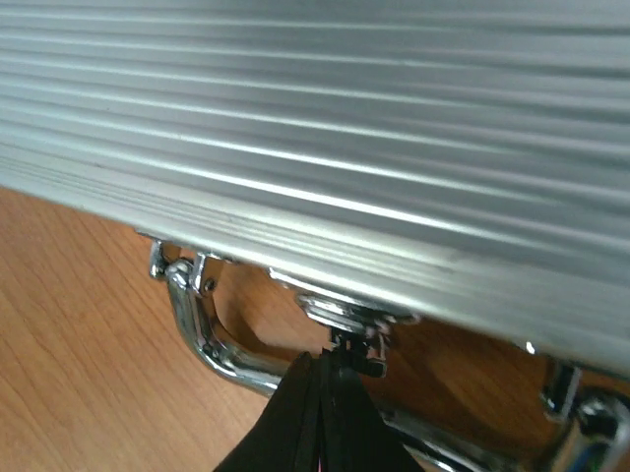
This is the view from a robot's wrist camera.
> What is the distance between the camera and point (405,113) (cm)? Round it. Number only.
5
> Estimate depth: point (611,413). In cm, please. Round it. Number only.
7
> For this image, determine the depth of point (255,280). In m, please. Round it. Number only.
0.12
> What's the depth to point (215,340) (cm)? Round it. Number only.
11
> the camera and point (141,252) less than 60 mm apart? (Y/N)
N
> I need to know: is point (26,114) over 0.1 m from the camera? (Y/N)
N
